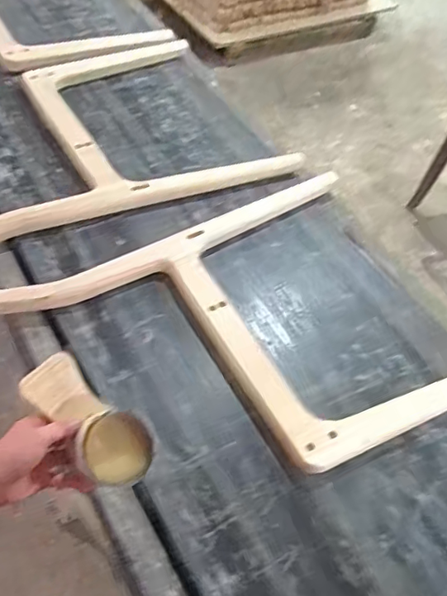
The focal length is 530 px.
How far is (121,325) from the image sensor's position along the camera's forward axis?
85.4 centimetres

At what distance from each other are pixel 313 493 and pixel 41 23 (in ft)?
4.566

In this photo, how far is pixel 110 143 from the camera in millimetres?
1169

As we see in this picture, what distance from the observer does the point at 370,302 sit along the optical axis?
964 millimetres

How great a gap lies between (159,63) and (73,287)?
0.773 m

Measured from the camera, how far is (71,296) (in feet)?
2.777

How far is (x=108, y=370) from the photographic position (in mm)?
798

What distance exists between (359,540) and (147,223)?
65.5 centimetres

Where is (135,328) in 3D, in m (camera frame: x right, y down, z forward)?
(-0.146, 0.052, 0.858)

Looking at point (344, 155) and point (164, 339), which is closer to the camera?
point (164, 339)

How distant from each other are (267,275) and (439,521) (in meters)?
0.480

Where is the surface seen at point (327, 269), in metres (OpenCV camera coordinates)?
(0.188, -0.048, 1.005)

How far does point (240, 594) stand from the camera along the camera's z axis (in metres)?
0.623

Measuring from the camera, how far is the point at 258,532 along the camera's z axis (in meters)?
0.677

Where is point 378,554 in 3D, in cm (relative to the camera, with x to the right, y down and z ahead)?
(20.2, 33.8, 68.3)

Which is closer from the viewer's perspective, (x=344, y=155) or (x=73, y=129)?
(x=73, y=129)

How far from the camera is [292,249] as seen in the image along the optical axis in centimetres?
102.6

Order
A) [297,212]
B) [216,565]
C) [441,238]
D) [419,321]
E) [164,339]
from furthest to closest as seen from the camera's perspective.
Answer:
[441,238] → [297,212] → [419,321] → [164,339] → [216,565]

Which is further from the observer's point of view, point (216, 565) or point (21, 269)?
point (21, 269)

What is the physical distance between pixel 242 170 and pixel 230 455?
60.9cm

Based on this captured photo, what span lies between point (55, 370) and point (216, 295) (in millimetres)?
360

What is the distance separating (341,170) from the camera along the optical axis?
2.403 meters

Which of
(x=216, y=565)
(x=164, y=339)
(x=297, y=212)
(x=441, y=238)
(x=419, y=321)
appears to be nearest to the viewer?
(x=216, y=565)
